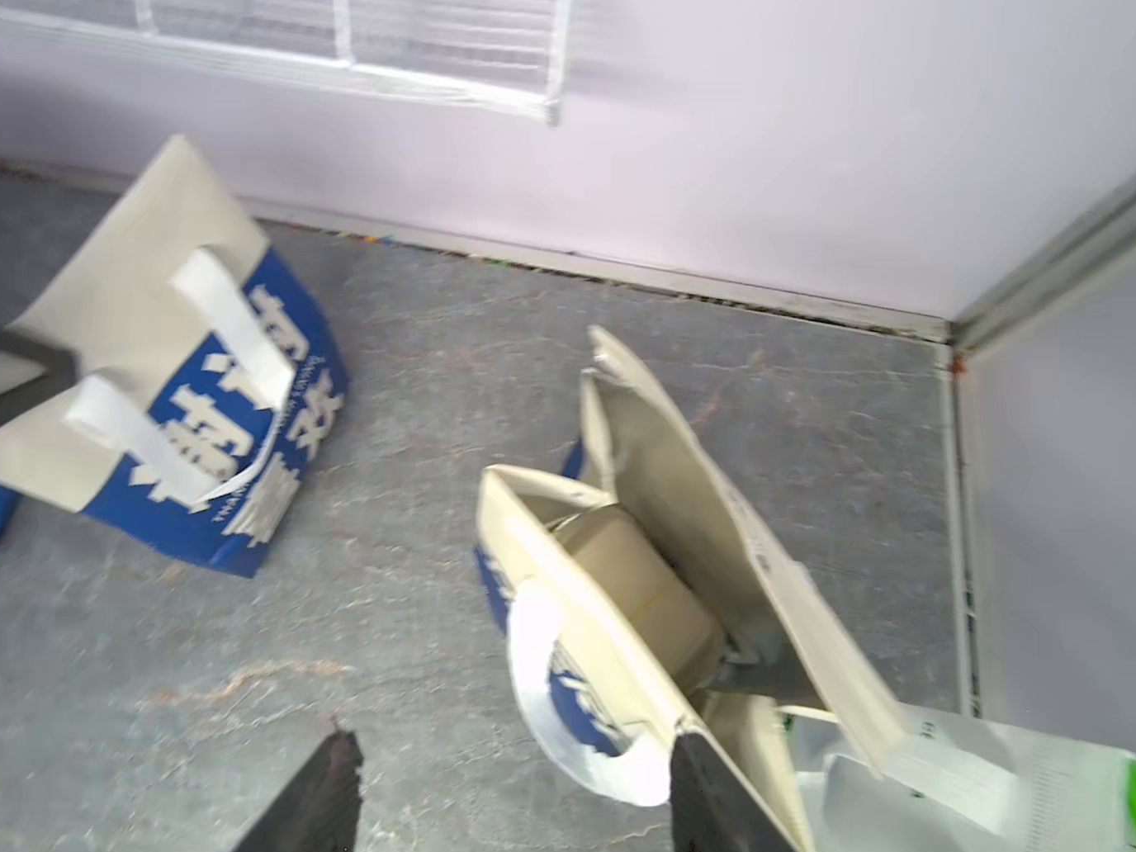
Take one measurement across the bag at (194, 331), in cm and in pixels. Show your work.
True span ≈ 19.1 cm
Endpoints: (97, 518), (253, 221)
Apparent span = √((253 − 97)² + (518 − 221)²) = 335 px
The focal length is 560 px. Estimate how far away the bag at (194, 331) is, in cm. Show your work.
Depth = focal length × true span / apparent span = 560 × 19.1 / 335 = 31.9 cm
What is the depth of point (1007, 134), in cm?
39.6
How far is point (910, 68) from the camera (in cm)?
37.3
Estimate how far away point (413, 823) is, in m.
0.44
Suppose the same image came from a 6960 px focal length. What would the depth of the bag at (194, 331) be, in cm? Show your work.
Depth = focal length × true span / apparent span = 6960 × 19.1 / 335 = 396.8 cm
